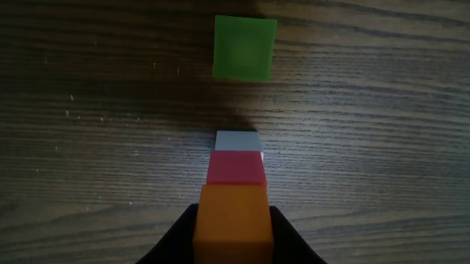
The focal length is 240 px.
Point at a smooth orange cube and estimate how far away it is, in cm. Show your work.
Pixel: (232, 238)
Opposite edges: (195, 224), (270, 224)
Size in the image = 270 − 195 = 75 px
Actual size ≈ 2.4 cm
Distance = focal length × actual size ÷ size in the image = 240 × 2.4 ÷ 75 = 7.7 cm
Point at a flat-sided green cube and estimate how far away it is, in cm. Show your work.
Pixel: (245, 35)
Opposite edges: (241, 78), (246, 18)
Size in the image = √((246 − 241)² + (78 − 18)²) = 60 px
Actual size ≈ 2.5 cm
Distance = focal length × actual size ÷ size in the image = 240 × 2.5 ÷ 60 = 10.0 cm
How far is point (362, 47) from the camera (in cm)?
12.7
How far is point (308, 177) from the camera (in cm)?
16.0
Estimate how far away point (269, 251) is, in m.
0.071
